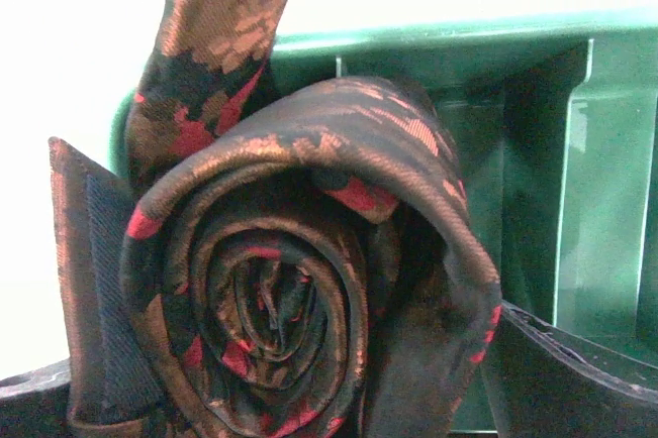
Operator: Where's the green bin near (625, 202) relative to the claw, left or right?
Robot: right
Operator: What's the approach distance from the fingertips to the green bin near (625, 202) in cm?
Robot: 4.9 centimetres
